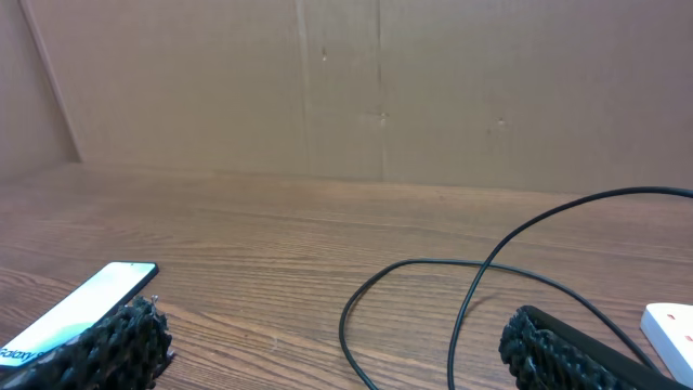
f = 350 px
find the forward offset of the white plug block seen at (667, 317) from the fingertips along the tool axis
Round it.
15 centimeters.
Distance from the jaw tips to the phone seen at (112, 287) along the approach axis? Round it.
25 centimeters.
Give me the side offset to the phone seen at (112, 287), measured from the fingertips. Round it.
Left: 27 centimeters.
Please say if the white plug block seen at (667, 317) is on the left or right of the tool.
Right.
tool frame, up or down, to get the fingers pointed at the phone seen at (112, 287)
Down.
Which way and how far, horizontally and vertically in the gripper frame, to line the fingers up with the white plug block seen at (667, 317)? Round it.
Right: 27 centimeters, down: 14 centimeters.
